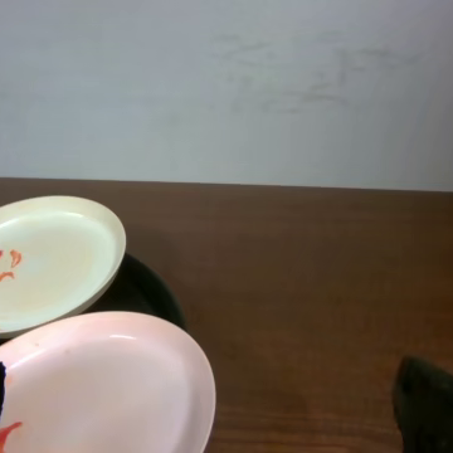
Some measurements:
1. With depth held fixed, what translation aligns the gripper with the pink plate at (x=108, y=384)? [m] Round it. Digits only. Count right and down as positive.
[-0.06, +0.15]
2. I need the approach-axis distance from the fingertips to the pink plate at (x=108, y=384). [m] Round it. Digits only.
0.14
